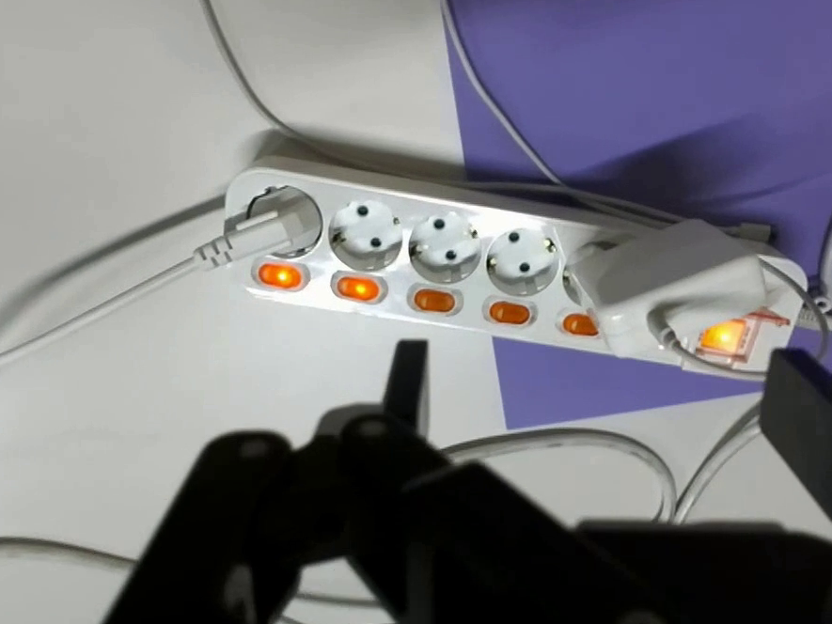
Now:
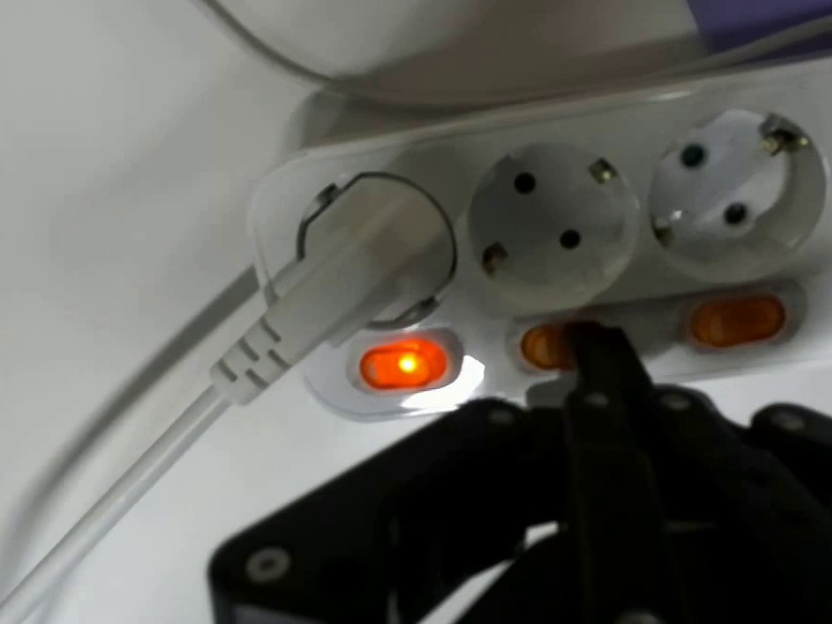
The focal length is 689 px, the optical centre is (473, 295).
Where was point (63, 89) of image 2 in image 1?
[140, 79]
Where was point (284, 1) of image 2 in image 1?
[274, 81]
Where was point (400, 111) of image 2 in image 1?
[315, 152]
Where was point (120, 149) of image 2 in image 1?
[161, 119]
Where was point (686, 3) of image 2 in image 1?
[462, 153]
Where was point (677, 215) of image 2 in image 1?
[426, 247]
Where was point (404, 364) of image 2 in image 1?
[280, 275]
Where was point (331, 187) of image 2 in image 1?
[272, 187]
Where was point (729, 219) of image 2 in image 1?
[447, 256]
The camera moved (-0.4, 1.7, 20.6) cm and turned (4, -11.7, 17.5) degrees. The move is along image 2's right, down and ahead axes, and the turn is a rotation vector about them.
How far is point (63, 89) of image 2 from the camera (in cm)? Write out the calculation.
In image 1: (140, 79)
Lens distortion: small
Without the rotation = (140, 79) rotated by (-4, 11.7, -17.5) degrees = (265, 224)
Shift in x = 265 - 63 = 202 px
Pixels from centre = 265 - 473 = -208 px
Depth = (focal length × move right - pixels from centre × move ahead) / shift = (689 × (-0.4) - (-208) × 20.6) / 202 = (-275.6 - (-4284.8)) / 202 = 4009.2 / 202 = 19.8 cm
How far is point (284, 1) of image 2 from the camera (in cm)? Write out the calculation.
In image 1: (274, 81)
Lens distortion: small
Without the rotation = (274, 81) rotated by (-4, 11.7, -17.5) degrees = (376, 185)
Shift in y = 185 - 1 = 184 px
Pixels from centre = 185 - 295 = -110 px
Depth = (focal length × move down - pixels from centre × move ahead) / shift = (689 × 1.7 - (-110) × 20.6) / 184 = (1171.3 - (-2266)) / 184 = 3437.3 / 184 = 18.7 cm
